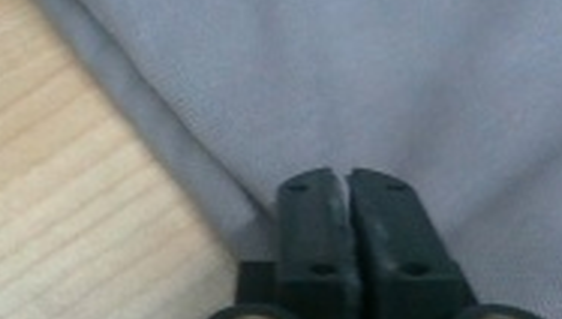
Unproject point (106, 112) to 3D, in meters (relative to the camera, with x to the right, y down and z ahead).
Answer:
(-0.036, -0.009, 0.135)

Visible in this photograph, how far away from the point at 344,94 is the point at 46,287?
7.0cm

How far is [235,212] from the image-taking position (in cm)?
11.1

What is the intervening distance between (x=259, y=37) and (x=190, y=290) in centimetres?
5.8

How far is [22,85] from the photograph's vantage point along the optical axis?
0.473 feet

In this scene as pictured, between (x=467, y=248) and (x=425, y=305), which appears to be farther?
(x=467, y=248)

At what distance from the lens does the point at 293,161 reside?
0.400 ft

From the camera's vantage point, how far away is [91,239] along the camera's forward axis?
12.5 cm

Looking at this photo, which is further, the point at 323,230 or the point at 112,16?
the point at 112,16

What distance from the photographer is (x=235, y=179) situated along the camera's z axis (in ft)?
0.392

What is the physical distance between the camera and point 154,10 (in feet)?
0.501

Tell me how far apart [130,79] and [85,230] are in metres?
0.032

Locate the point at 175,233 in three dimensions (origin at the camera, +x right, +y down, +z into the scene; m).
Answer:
(-0.020, 0.014, 0.125)

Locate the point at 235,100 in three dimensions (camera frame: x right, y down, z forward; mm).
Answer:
(-9, -12, 132)

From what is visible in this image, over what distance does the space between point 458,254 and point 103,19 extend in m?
0.090

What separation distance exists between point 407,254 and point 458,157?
0.049m

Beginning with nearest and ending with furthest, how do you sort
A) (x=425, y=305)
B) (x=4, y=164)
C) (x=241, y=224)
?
(x=425, y=305), (x=241, y=224), (x=4, y=164)

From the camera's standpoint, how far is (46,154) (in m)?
0.135

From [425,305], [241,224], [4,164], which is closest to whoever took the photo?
[425,305]

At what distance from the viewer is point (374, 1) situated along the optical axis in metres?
0.156

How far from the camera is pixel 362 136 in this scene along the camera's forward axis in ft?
0.424

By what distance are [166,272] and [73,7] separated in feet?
0.226

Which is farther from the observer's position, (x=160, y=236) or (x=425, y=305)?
(x=160, y=236)
